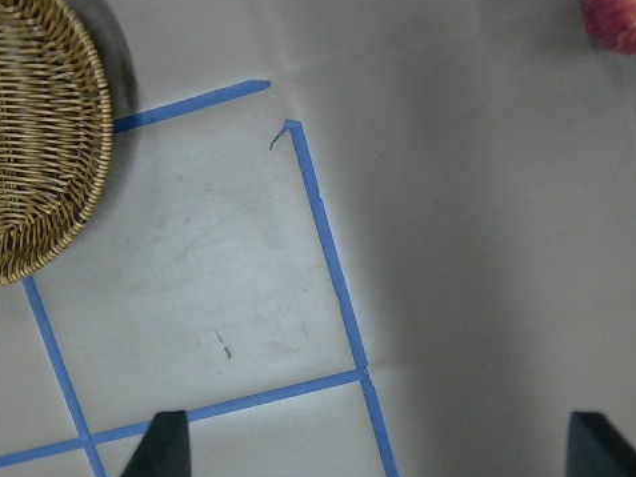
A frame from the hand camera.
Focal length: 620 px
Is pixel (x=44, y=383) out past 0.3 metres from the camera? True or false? True.
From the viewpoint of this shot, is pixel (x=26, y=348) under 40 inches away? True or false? True.
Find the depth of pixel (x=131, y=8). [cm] 43.9 centimetres.
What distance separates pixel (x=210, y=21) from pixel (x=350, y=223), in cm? 17.8 centimetres.
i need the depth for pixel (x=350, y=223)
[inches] 18.3 inches.
